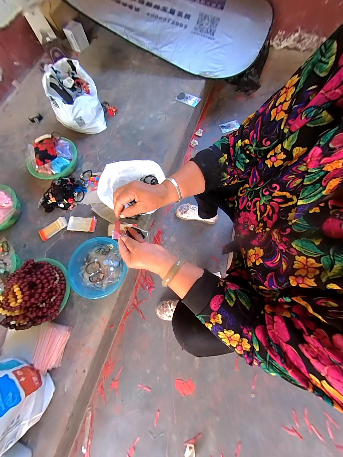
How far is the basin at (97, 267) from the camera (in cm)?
58.4
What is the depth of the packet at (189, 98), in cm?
85.1
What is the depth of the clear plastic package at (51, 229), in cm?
67.4
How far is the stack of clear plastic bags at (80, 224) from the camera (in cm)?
67.1
